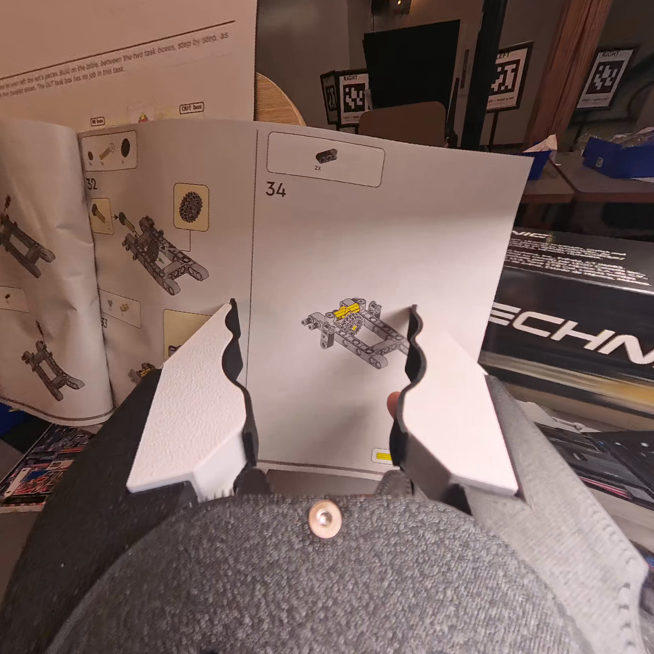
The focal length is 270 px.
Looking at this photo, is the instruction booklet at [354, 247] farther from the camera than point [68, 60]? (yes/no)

No.

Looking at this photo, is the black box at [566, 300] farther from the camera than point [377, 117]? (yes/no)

No.

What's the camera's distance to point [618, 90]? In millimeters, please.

Approx. 1758 mm.

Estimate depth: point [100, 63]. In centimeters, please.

Approx. 15.8 cm.

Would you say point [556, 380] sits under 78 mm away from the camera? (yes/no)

No.

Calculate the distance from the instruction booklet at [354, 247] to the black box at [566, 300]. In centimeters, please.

Approx. 10.9 cm.

